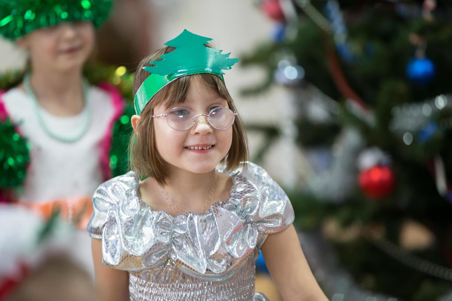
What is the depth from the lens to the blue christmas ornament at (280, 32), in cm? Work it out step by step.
Opposite edges: (281, 22), (277, 42)
Physical size parallel to the image plane ≈ 5.9 cm
Apparent size = √((281 - 277)² + (42 - 22)²) = 20 px
Focal length ≈ 1050 px
Distance from the camera = focal length · physical size / apparent size = 1050 · 5.9 / 20 = 309.8 cm
